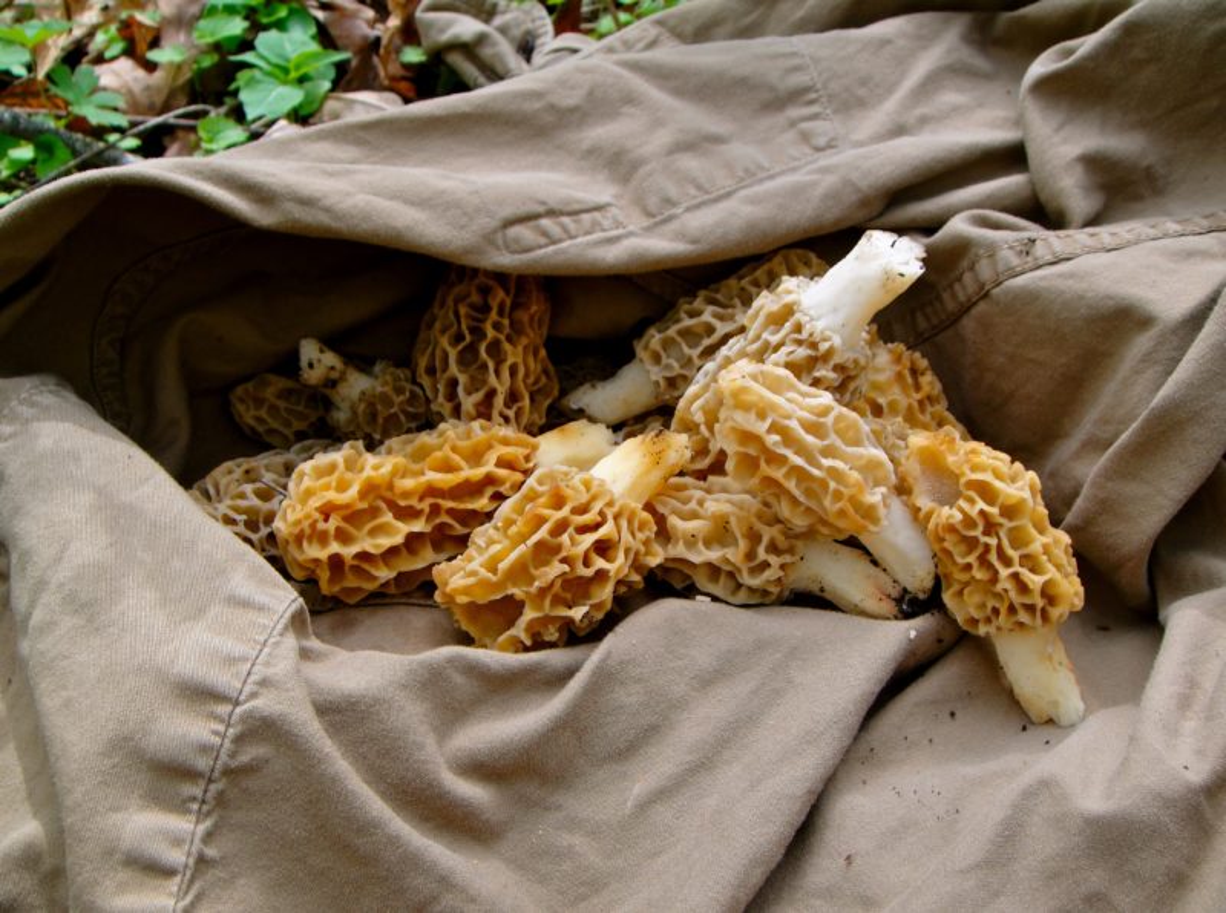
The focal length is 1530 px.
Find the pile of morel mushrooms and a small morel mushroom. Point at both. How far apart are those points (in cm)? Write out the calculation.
Pile of morel mushrooms: pixel (658, 471), depth ~ 41.6 cm
Small morel mushroom: pixel (409, 501), depth ~ 41.7 cm
Difference in the image plane ~ 6.8 cm
Depth difference = 41.7 - 41.6 = 0.1 cm
Distance = sqrt(difference in the image plane**2 + depth difference**2) = sqrt(6.8**2 + 0.1**2) = 6.8 cm
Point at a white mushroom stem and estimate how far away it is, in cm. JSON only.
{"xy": [863, 284], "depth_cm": 41.3}
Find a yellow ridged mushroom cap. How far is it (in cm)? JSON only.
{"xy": [990, 535], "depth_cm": 39.3}
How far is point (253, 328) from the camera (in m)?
0.455
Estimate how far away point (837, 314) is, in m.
0.414
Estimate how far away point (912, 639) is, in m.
0.401
